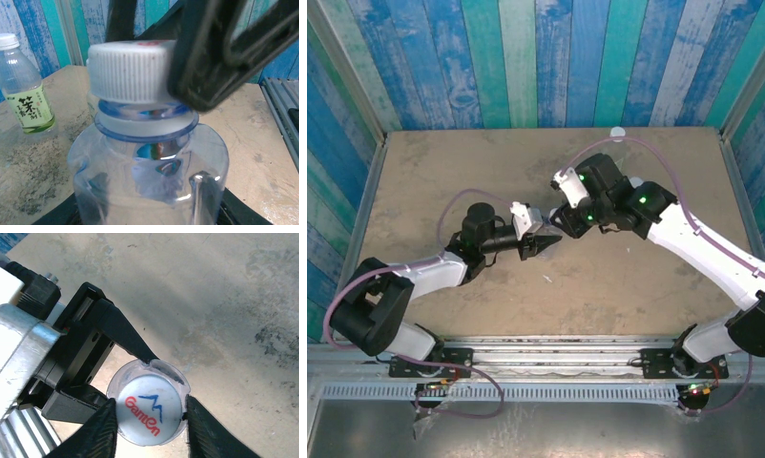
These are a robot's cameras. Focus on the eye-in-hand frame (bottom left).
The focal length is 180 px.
range to the cap @ (148,409) from gripper tips:
0.011 meters
